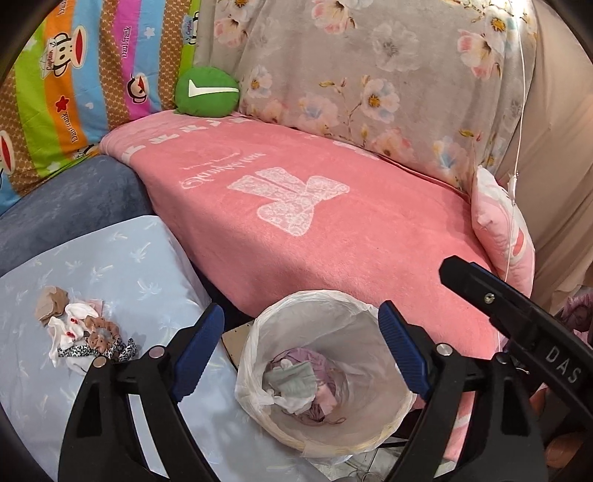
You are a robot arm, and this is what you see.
> How far back from the lens is point (370, 209) in cm? Round it. Spell it out.
fifty-two centimetres
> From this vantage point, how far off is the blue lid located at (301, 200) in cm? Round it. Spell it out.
blue lid not visible
> Give the pixel coordinates of a pink bed.
(333, 230)
